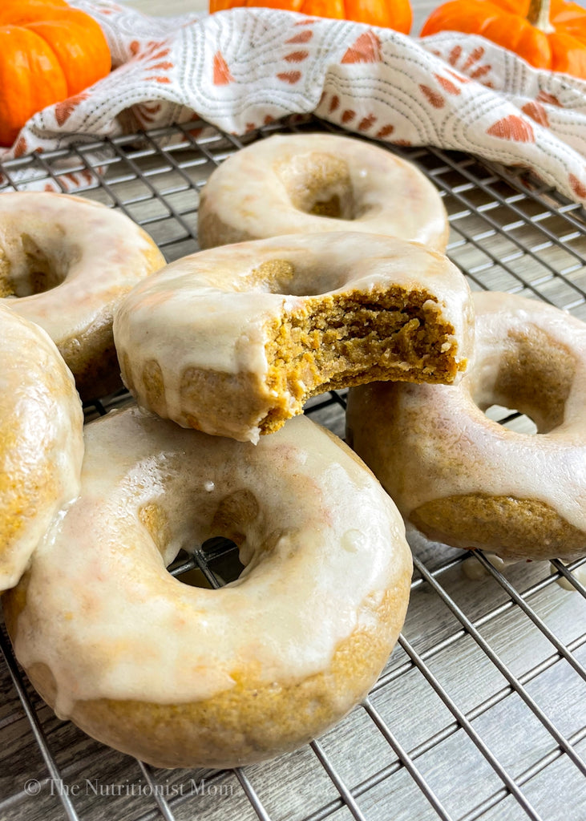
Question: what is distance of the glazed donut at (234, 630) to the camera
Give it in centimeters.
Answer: 24 centimeters

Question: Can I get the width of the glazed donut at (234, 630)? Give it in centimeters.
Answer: 8 centimeters

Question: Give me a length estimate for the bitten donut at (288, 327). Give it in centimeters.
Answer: 8 centimeters

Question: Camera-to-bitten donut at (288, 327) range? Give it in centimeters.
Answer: 26 centimeters

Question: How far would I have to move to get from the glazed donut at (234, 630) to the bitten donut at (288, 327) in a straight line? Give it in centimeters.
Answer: 6 centimeters

